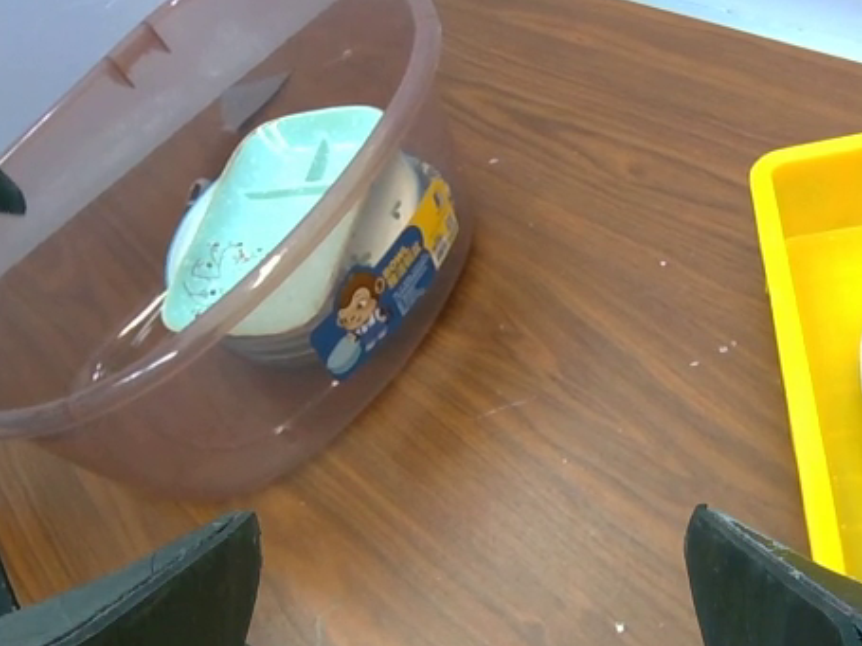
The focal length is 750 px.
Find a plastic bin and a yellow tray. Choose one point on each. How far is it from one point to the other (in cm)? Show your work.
Plastic bin: at (14, 328), depth ≈ 55.9 cm
Yellow tray: at (851, 207), depth ≈ 44.2 cm
Difference in the image plane ≈ 57.7 cm
Depth difference = 55.9 - 44.2 = 11.7 cm
Total distance = √(difference in the image plane² + depth difference²) = √(57.7² + 11.7²) = 58.9 cm
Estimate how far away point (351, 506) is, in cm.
47.9
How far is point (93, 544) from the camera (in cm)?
53.8
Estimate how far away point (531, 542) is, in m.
0.43
